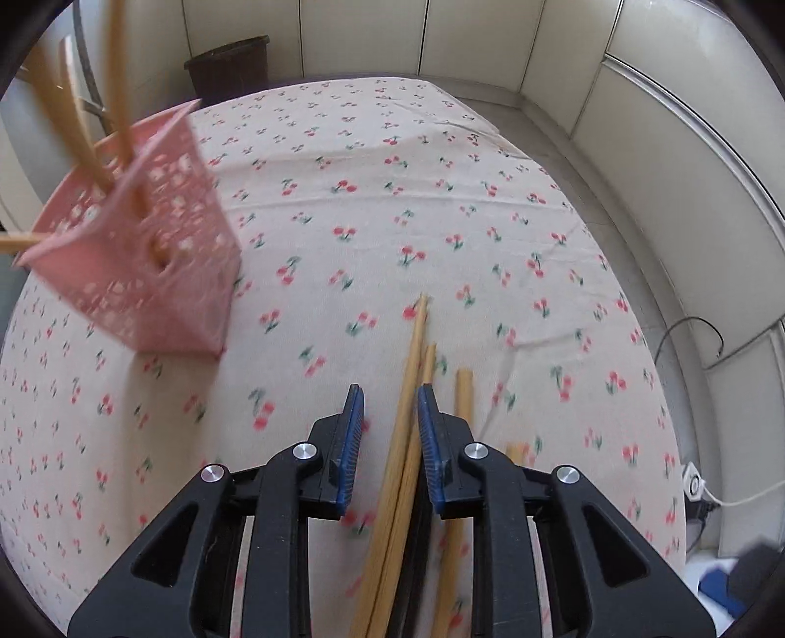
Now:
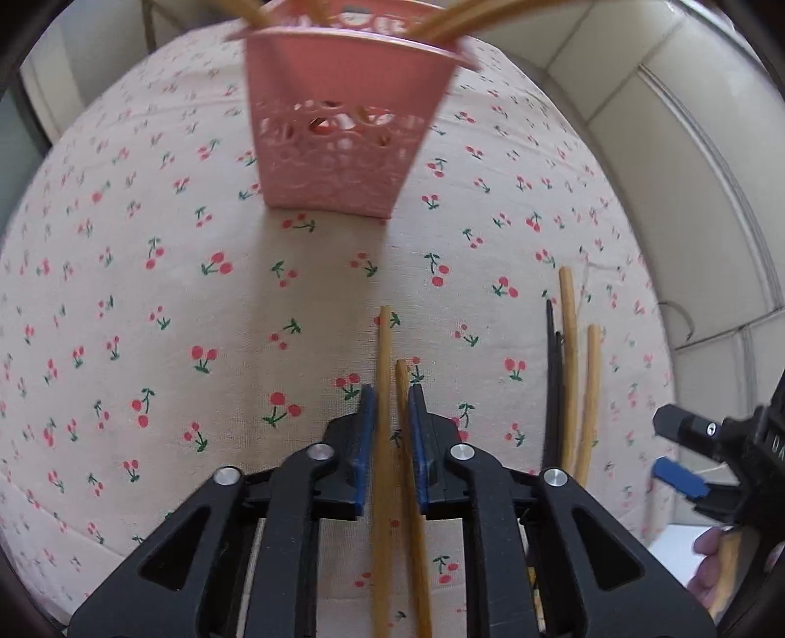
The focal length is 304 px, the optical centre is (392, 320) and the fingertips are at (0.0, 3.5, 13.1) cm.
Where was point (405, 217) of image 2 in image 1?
[237, 348]
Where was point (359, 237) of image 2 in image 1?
[193, 378]
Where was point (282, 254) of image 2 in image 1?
[140, 399]
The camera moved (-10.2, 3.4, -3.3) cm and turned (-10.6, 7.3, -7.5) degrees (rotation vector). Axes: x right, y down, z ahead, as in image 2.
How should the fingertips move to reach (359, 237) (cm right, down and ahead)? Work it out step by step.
In image 1: (193, 378)
Lens distortion: too large to triangulate
Estimated depth ≈ 14.9 cm
Right of the camera = (x - centre x) · depth / focal length = (359 - 392) · 14.9 / 304 = -1.6 cm
Down from the camera = (y - centre y) · depth / focal length = (237 - 320) · 14.9 / 304 = -4.1 cm
From the fingertips = (right, down, depth) - fingertips = (-1.6, -4.1, 14.9) - (0.0, 3.5, 13.1) = (-1.6, -7.6, 1.8) cm
Would the fingertips close on that exact spot? no
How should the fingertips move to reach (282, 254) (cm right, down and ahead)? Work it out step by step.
In image 1: (140, 399)
Lens distortion: too large to triangulate
Estimated depth ≈ 13.6 cm
Right of the camera ≈ -5.3 cm
Down from the camera ≈ -3.1 cm
From the fingertips = (right, down, depth) - fingertips = (-5.3, -3.1, 13.6) - (0.0, 3.5, 13.1) = (-5.3, -6.6, 0.5) cm
Would the fingertips close on that exact spot? no
